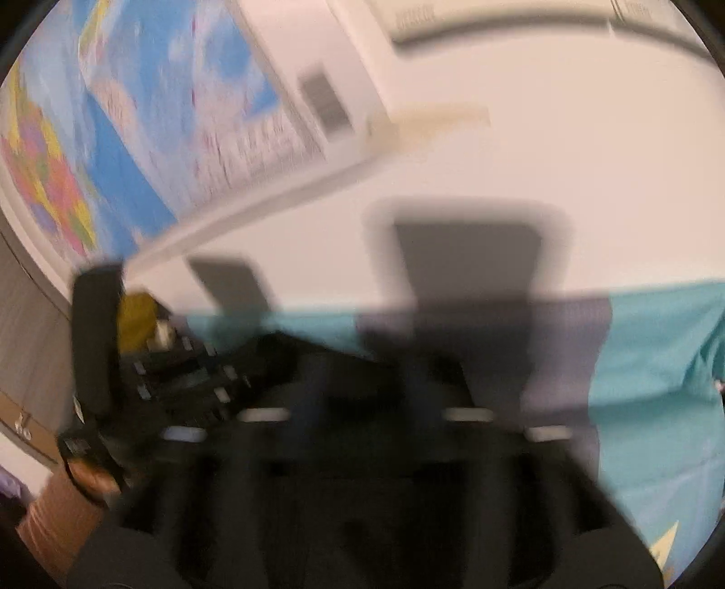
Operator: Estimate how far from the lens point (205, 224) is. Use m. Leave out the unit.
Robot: 0.166
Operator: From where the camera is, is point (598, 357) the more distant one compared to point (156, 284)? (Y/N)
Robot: N
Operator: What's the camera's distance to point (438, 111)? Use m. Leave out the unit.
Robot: 0.084
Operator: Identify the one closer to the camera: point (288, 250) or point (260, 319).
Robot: point (288, 250)
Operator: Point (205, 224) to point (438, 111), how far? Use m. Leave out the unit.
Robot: 0.158
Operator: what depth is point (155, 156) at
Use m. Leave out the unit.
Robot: 0.126
